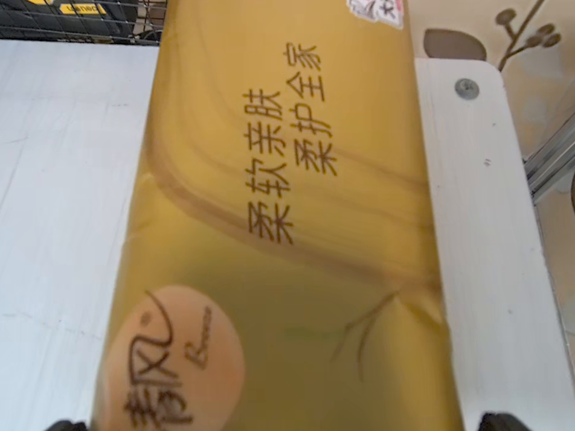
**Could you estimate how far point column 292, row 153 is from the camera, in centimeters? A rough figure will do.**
11

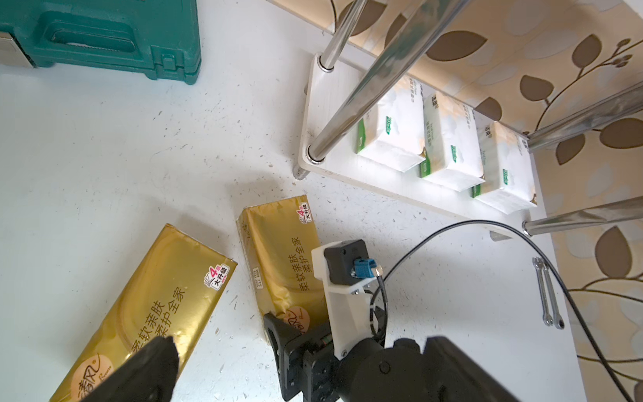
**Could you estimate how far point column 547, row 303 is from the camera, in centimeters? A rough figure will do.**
61

